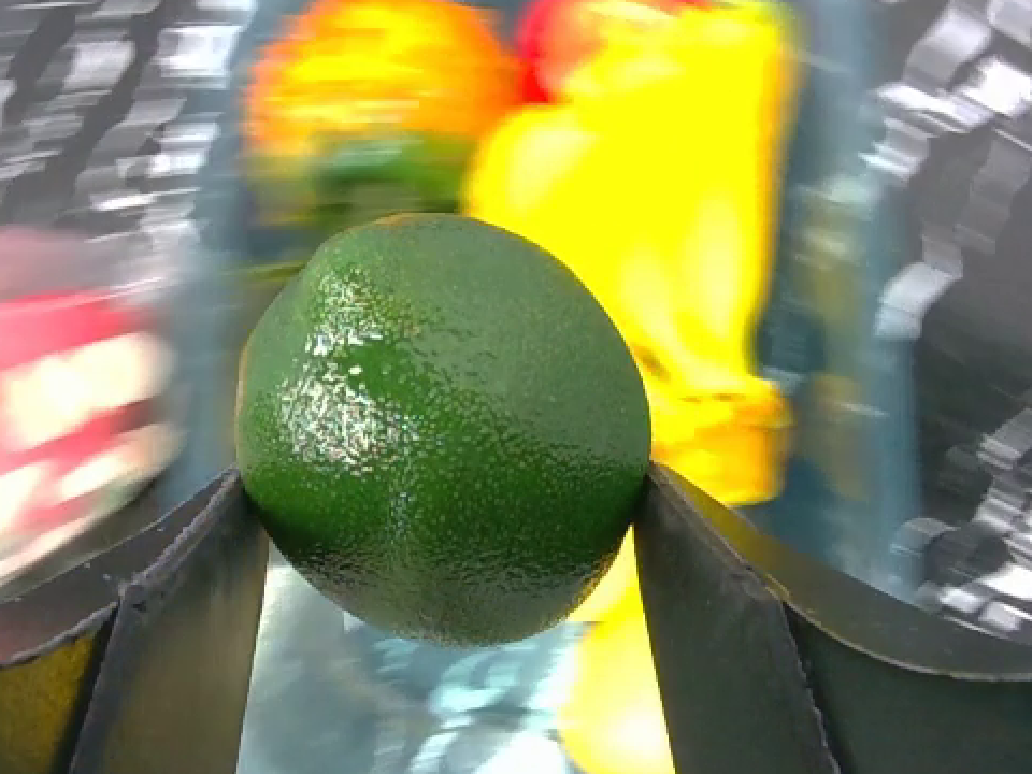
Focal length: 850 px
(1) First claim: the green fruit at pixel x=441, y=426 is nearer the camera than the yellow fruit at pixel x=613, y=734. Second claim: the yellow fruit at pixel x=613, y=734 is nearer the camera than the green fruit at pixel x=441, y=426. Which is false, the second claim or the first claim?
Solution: the second claim
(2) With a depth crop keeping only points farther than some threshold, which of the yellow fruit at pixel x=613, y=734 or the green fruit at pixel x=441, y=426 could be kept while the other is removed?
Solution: the yellow fruit
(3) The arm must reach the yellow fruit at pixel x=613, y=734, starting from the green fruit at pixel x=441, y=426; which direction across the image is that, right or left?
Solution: right
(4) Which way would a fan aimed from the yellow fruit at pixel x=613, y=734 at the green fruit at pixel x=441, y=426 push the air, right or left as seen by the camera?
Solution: left
